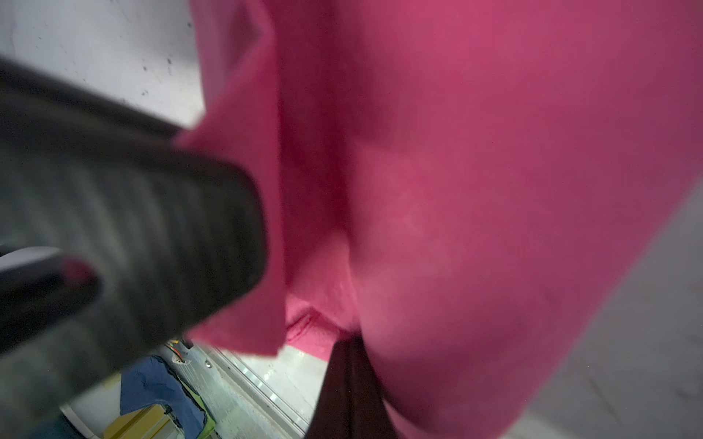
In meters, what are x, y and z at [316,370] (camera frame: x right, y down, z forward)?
(-0.017, 0.079, 0.132)

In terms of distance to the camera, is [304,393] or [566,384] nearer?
[566,384]

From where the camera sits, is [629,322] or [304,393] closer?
[629,322]

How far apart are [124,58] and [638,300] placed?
0.588 ft

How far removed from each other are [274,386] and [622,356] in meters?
0.199

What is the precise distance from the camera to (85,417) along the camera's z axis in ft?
1.496

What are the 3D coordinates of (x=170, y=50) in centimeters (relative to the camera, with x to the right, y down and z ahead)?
(-6.3, -5.4, 8.7)

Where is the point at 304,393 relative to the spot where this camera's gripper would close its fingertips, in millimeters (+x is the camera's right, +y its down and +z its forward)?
(-26, 57, 62)

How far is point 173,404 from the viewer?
54.8 centimetres

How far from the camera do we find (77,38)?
123 mm

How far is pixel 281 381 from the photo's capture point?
17.1 cm

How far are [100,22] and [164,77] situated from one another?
4.4cm

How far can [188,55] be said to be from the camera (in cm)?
8.3

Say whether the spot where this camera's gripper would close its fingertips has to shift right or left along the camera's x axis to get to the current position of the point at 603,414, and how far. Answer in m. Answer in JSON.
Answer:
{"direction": "right", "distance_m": 0.060}

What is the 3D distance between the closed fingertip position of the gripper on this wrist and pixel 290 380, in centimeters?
9.2

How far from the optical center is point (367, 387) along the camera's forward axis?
69mm

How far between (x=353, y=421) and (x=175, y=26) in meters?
0.122

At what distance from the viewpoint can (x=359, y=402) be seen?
6.4 centimetres

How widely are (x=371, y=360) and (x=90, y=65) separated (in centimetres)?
18.9

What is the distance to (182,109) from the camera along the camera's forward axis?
0.098m

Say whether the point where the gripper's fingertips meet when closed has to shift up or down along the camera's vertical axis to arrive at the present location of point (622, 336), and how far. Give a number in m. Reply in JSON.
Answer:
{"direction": "up", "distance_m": 0.028}

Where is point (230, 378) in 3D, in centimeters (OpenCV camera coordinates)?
(-12.0, 16.0, 25.4)

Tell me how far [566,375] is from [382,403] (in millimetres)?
44

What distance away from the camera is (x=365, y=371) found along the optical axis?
75 mm
